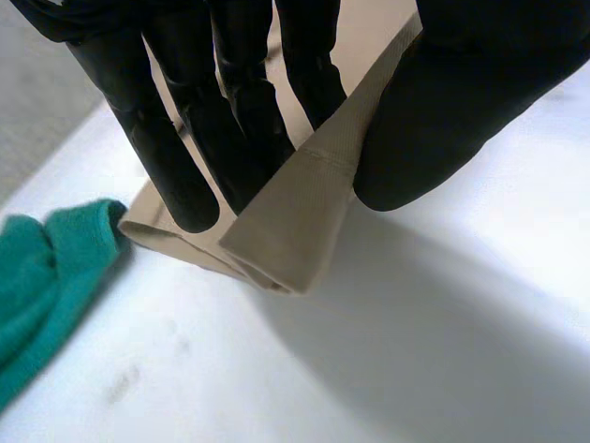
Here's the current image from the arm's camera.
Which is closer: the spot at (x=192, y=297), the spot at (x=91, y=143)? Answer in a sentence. The nearer one is the spot at (x=192, y=297).
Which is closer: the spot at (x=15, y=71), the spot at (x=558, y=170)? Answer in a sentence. The nearer one is the spot at (x=558, y=170).
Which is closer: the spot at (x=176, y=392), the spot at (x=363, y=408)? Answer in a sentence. The nearer one is the spot at (x=363, y=408).
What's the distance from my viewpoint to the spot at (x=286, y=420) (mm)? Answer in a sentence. The spot at (x=286, y=420) sits about 180 mm away.
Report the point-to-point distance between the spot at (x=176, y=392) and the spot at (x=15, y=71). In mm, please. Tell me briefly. ~611 mm
